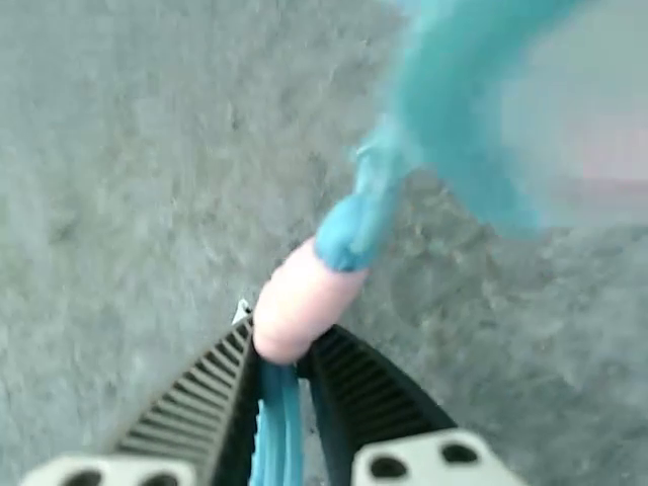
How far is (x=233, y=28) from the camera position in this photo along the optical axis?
8.62 inches

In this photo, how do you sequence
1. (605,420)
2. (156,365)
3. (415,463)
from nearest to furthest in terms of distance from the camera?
(415,463) < (605,420) < (156,365)

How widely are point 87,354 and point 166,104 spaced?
0.401 ft

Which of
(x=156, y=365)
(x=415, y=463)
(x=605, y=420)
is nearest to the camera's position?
(x=415, y=463)

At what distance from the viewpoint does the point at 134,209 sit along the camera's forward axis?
21.5cm

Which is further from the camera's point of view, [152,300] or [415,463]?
[152,300]

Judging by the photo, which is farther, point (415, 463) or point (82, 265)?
point (82, 265)

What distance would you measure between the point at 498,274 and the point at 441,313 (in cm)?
2.6

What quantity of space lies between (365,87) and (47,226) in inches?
6.53

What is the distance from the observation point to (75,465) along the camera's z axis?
69 mm

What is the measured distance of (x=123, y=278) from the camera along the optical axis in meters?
0.211

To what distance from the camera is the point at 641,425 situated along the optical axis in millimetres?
162

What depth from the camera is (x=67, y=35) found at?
241 mm

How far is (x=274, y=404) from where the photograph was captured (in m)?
0.116

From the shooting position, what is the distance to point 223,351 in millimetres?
108

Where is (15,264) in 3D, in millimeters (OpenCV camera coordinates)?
(-150, 9, 224)

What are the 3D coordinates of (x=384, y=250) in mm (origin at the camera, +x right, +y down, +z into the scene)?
(26, 2, 187)

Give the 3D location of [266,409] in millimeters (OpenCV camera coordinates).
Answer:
(-14, 42, 117)

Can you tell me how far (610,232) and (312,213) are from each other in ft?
0.377

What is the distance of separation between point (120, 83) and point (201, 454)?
20.6 centimetres

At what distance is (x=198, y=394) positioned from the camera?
0.299ft

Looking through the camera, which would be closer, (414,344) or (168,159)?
(414,344)

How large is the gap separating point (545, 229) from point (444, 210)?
0.038 meters
